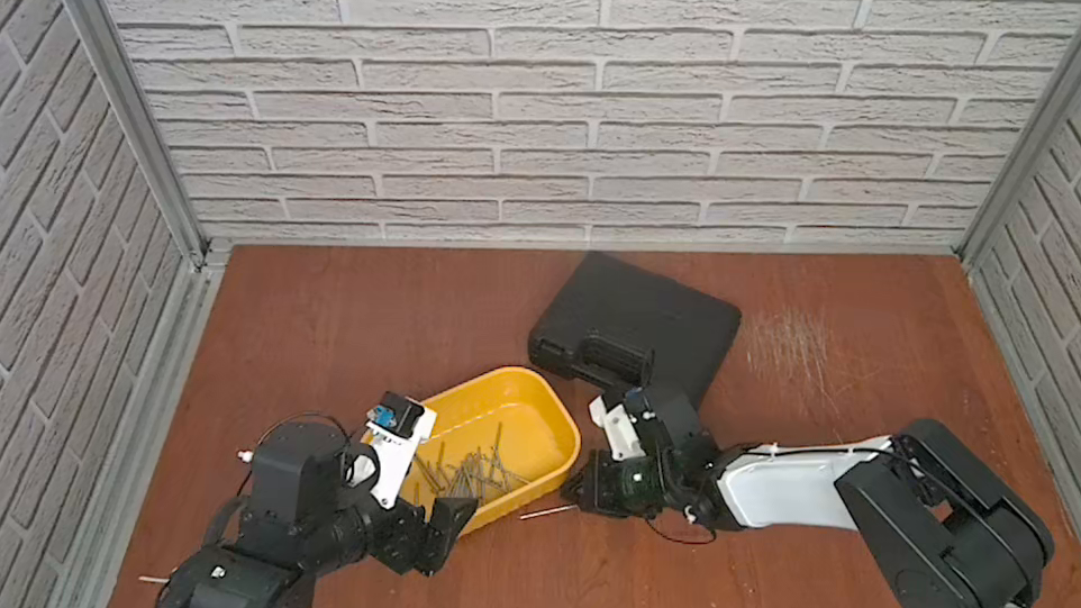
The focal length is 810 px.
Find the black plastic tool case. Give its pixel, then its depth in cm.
(617, 325), 108.6 cm
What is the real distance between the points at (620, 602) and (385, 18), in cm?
73.7
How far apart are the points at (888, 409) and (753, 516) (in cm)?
43.8
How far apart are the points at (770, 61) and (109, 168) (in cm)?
85.2
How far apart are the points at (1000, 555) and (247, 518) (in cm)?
51.8
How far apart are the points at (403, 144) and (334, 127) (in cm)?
9.5
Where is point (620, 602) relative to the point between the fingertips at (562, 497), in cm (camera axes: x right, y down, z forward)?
6.3, 10.3, -6.9
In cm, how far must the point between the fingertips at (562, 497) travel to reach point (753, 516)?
30.7
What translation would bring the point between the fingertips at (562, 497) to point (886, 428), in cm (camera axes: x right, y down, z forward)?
41.6, -7.3, 7.3
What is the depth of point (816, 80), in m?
1.052
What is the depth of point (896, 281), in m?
1.209
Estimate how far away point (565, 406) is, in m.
0.974
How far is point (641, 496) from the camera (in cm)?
85.4
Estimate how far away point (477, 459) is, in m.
0.994
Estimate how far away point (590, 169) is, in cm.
116.6
